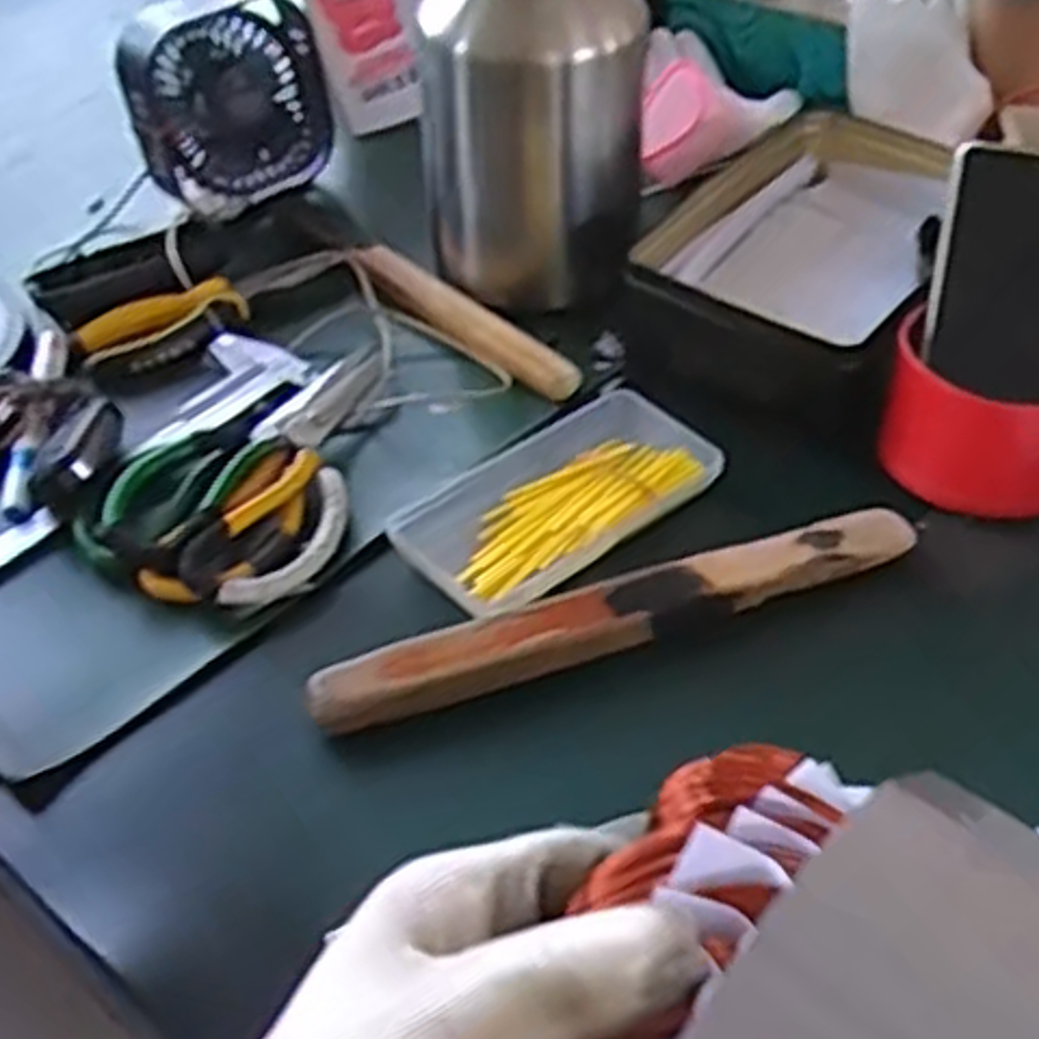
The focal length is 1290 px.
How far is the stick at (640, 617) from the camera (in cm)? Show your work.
Opposite edges: (308, 708), (915, 529)
Real size ≈ 27.6 cm
Size in pixels = sqrt((915 - 308)^2 + (708 - 529)^2) = 633 px
Distance = focal length * real size / size in pixels = 1290 * 27.6 / 633 = 56.2 cm
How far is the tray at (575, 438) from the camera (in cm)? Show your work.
Opposite edges: (428, 583), (682, 423)
Real size ≈ 14.5 cm
Size in pixels = sqrt((682 - 428)^2 + (583 - 423)^2) = 300 px
Distance = focal length * real size / size in pixels = 1290 * 14.5 / 300 = 62.4 cm
